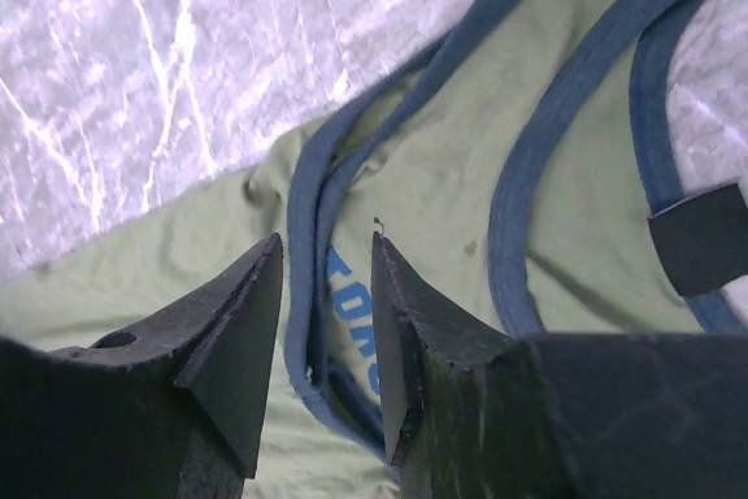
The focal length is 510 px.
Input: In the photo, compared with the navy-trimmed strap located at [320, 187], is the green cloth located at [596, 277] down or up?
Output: down
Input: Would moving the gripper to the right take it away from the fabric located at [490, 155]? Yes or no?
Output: no
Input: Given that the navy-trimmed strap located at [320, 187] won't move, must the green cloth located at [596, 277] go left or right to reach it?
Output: left
